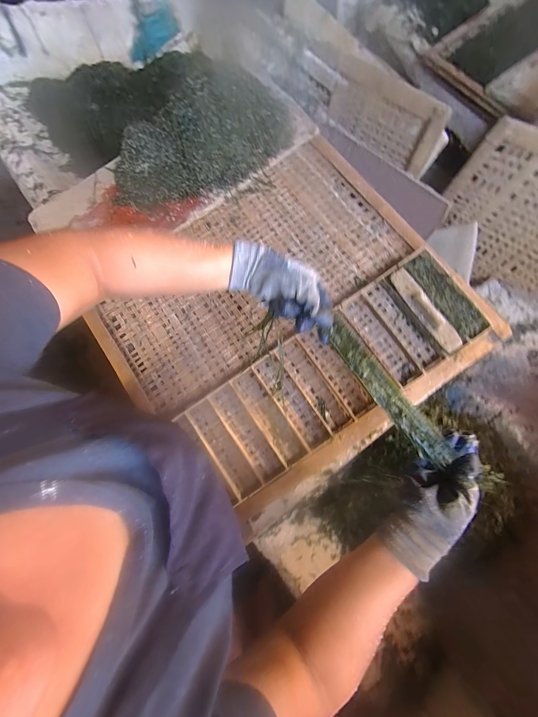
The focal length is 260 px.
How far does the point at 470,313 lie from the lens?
578 mm

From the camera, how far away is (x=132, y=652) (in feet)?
0.560

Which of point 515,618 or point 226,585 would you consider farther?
point 515,618

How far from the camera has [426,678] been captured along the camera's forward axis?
1.669 ft

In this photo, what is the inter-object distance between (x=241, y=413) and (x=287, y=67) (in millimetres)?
1271

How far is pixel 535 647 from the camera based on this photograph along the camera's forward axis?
450mm

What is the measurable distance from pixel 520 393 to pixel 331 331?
805mm

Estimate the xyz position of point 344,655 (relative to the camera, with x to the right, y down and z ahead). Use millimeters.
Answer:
(85, 333, 292)

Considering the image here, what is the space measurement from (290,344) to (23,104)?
1430mm

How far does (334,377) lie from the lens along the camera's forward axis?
23.31 inches

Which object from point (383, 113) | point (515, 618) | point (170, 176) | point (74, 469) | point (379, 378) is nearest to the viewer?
point (74, 469)

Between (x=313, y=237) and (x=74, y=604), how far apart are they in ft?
2.378

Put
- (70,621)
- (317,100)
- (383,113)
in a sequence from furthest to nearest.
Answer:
(317,100), (383,113), (70,621)

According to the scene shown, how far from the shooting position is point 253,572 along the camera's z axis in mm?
1068

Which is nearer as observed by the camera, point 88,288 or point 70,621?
point 70,621

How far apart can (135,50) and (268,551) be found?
75.94 inches

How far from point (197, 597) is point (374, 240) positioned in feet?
2.422

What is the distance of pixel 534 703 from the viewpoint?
39.6 centimetres

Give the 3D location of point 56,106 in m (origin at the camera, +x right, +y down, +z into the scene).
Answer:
(-0.805, -0.956, 0.985)

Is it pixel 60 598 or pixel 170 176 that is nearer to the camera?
pixel 60 598

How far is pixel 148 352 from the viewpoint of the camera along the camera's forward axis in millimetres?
651

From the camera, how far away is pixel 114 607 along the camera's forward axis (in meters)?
0.182

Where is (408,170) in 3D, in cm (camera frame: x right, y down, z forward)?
(42.9, -57.8, 79.9)
